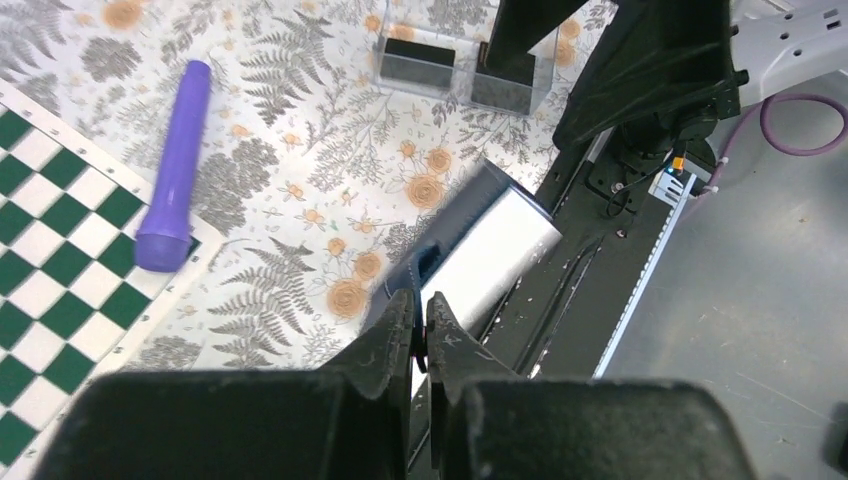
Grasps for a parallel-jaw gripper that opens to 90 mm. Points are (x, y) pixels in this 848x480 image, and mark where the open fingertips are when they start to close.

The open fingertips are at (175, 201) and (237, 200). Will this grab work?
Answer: No

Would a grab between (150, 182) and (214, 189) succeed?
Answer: Yes

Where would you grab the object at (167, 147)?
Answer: [[152, 161], [216, 201]]

